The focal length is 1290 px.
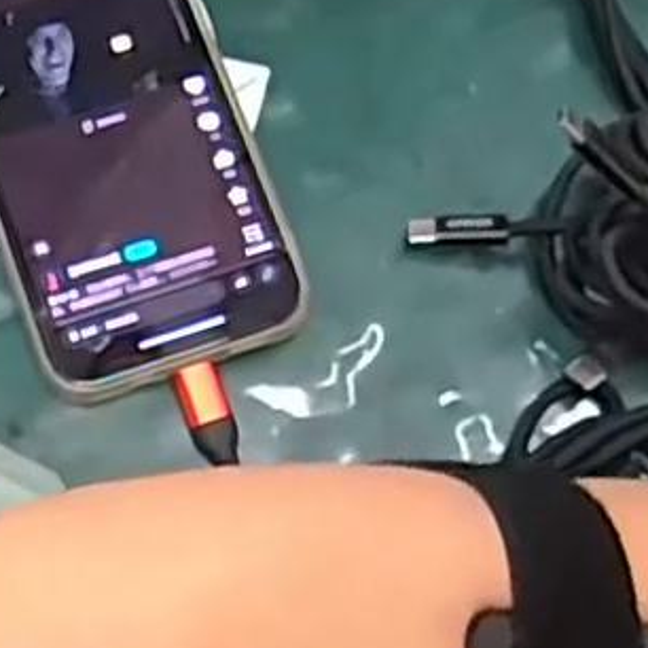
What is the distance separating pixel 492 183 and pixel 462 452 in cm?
7.9

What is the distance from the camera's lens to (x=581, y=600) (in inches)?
7.96

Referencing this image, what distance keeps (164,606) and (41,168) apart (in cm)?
18.7

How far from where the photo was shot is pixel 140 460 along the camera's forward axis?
330 millimetres

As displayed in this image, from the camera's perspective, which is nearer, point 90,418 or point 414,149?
point 90,418

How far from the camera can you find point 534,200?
36.2 cm

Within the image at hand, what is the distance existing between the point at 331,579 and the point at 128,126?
18.9 cm

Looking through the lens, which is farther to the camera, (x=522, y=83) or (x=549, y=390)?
(x=522, y=83)

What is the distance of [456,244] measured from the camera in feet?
1.17

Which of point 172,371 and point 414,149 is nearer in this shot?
point 172,371

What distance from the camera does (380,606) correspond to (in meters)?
0.19

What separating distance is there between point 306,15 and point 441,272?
0.09m

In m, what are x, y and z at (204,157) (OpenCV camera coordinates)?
(-0.032, -0.045, 0.344)

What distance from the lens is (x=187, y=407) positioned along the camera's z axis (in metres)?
0.33

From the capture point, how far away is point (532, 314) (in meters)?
0.36

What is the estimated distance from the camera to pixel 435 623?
0.19 m

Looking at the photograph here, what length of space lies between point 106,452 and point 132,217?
0.204 feet

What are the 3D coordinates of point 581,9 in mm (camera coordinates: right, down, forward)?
(74, -91, 387)

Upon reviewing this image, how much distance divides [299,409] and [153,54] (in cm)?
10.5

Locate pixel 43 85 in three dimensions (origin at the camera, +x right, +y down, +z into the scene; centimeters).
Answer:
(-7.6, -6.5, 34.2)

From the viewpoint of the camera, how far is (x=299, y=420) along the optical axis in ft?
1.09
